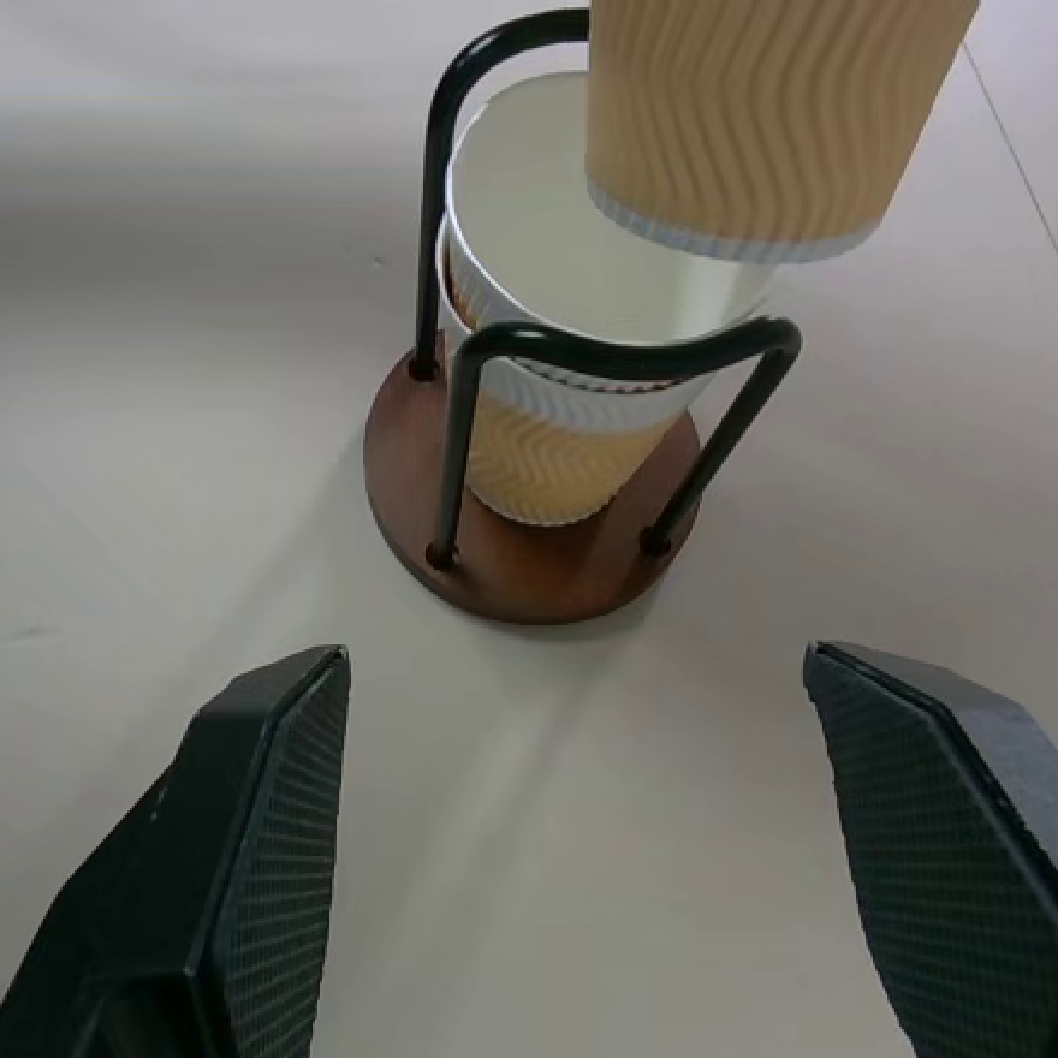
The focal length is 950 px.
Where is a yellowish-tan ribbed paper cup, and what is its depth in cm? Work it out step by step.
Pixel: (756, 126)
Edges: (587, 131), (919, 131)
Size in the image = 919 − 587 = 332 px
Real size ≈ 5.4 cm
Depth = focal length × real size / size in the image = 950 × 5.4 / 332 = 15.5 cm
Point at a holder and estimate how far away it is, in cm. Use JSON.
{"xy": [503, 571], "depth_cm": 27.9}
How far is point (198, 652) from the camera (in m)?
0.272
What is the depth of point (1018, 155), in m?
0.371
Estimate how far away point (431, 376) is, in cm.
29.8
